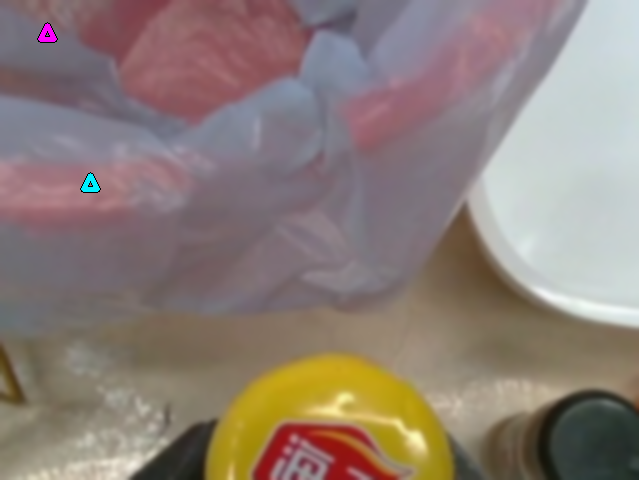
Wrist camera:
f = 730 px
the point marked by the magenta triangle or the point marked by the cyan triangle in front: the point marked by the cyan triangle
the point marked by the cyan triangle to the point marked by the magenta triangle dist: 21.9 cm
